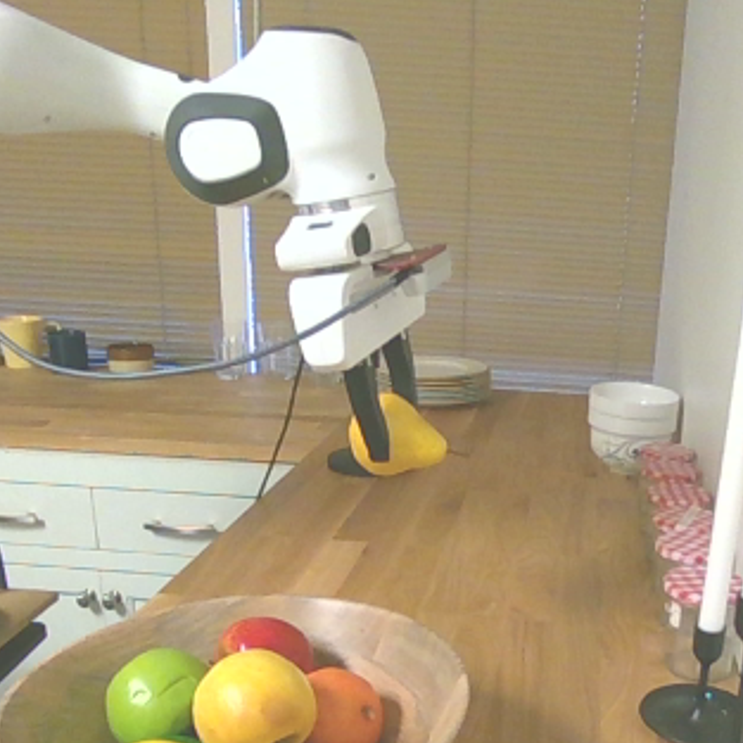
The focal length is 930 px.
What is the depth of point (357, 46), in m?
0.714
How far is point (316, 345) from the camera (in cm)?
72.0
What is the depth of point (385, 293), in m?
0.799
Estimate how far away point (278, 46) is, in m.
0.698
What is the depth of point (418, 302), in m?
0.868
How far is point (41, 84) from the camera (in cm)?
77.6
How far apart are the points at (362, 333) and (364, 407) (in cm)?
6.9
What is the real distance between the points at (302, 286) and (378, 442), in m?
0.156
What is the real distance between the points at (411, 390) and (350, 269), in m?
0.169
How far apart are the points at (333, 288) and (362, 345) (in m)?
0.060
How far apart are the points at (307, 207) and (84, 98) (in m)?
0.252
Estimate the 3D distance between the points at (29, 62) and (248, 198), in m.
0.213
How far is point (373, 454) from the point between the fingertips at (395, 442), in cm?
3.8
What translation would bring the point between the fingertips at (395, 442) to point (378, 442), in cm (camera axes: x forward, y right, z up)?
-4.1, -0.9, -0.3
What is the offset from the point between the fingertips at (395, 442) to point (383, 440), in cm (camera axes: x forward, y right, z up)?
-4.3, -0.5, -0.1
